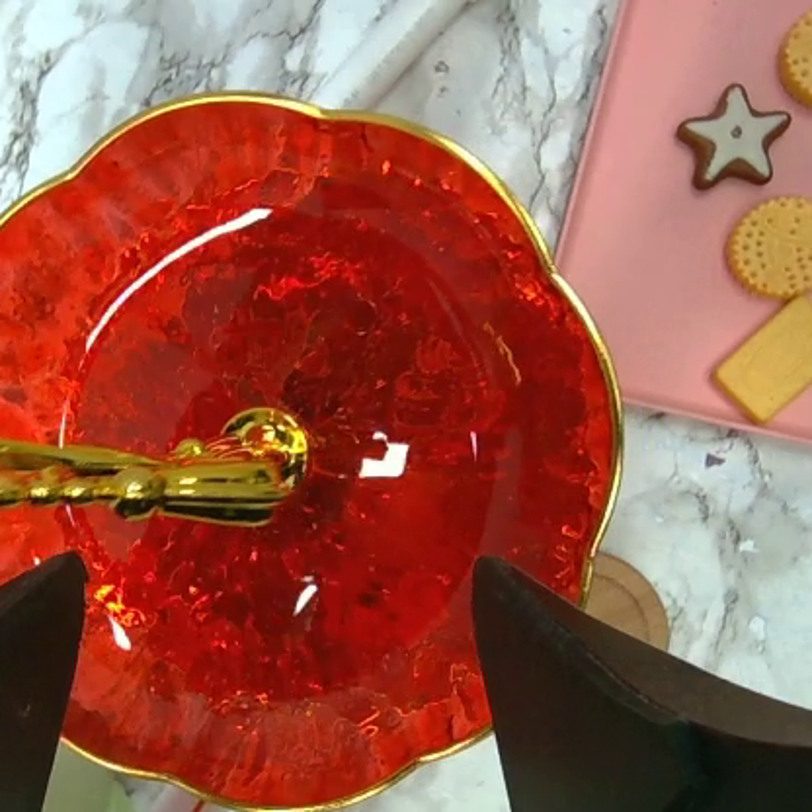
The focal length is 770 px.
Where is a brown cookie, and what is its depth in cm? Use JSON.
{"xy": [730, 137], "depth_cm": 36.4}
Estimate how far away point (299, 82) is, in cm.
40.9
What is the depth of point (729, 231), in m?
0.372
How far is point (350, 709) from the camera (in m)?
0.175
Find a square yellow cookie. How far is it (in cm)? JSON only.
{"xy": [797, 346], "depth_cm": 36.4}
